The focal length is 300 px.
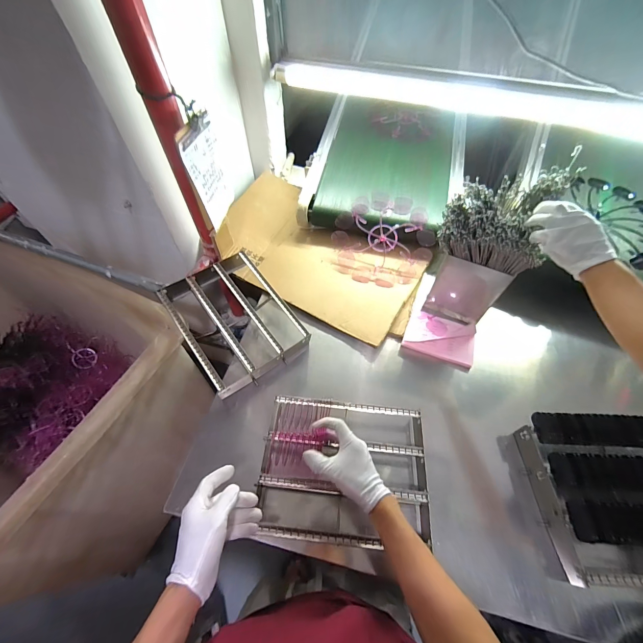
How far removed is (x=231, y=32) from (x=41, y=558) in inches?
52.22

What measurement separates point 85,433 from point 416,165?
43.90 inches

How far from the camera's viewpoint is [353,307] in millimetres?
816

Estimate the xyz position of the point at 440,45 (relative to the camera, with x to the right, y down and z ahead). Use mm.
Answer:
(509, -1180, 1285)

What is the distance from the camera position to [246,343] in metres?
0.768

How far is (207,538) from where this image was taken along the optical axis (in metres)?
0.369

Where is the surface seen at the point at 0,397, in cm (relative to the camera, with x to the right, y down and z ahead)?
(-112.3, 26.7, 105.4)

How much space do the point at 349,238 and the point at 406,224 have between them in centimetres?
17.1

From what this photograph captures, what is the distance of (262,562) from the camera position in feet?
3.745

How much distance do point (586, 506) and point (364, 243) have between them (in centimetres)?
73.5

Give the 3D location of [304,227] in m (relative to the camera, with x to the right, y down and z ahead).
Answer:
(-0.055, -0.303, 0.968)

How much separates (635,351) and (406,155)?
0.832 metres

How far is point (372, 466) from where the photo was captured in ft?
1.565

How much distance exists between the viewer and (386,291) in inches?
33.24

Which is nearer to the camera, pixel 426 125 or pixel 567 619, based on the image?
pixel 567 619

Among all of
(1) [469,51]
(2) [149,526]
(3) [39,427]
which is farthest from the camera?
(1) [469,51]

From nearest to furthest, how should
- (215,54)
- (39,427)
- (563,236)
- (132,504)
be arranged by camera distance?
(563,236)
(215,54)
(132,504)
(39,427)

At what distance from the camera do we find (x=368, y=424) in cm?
66.7

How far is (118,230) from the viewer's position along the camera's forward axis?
876 millimetres

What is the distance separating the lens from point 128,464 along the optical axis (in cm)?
78.0

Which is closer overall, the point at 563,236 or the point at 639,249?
the point at 563,236

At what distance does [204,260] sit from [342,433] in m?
0.619

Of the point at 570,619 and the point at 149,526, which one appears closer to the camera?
the point at 570,619
